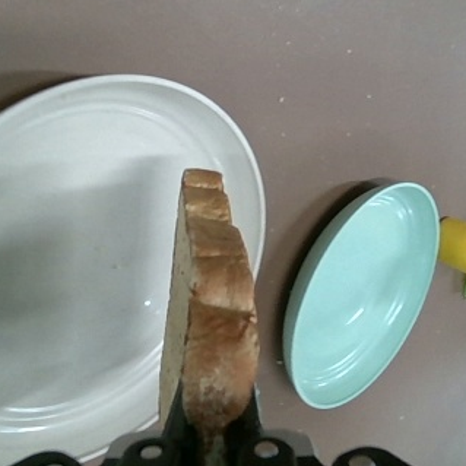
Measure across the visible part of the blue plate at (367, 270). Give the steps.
Real size ≈ 19.3 cm
Edges: (304, 401), (413, 184)
Apparent size = √((413 - 304)² + (401 - 184)²) = 243 px
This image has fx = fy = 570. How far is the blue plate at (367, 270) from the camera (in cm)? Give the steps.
Depth = focal length · real size / apparent size = 570 · 19.3 / 243 = 45.3 cm
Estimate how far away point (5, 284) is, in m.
0.249
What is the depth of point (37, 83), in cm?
23.9
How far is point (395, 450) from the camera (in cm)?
69.4
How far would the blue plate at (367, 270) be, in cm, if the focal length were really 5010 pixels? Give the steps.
Depth = focal length · real size / apparent size = 5010 · 19.3 / 243 = 397.9 cm
